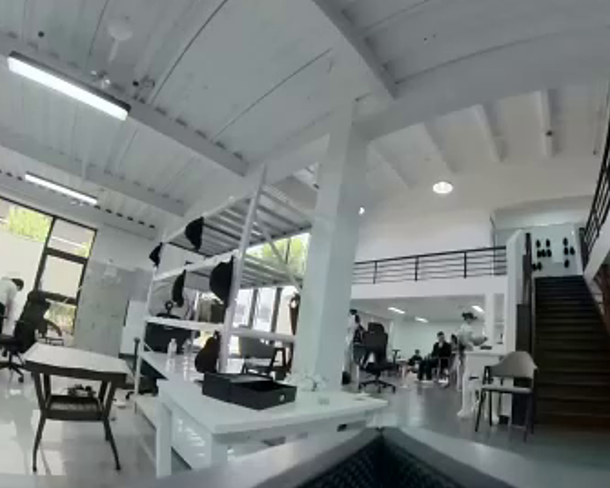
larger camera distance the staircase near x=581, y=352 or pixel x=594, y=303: pixel x=594, y=303
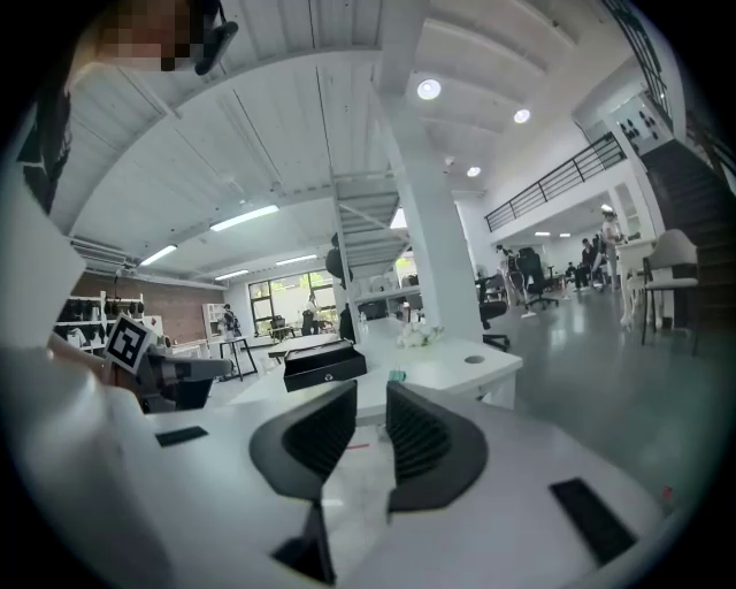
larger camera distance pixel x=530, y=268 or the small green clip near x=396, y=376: pixel x=530, y=268
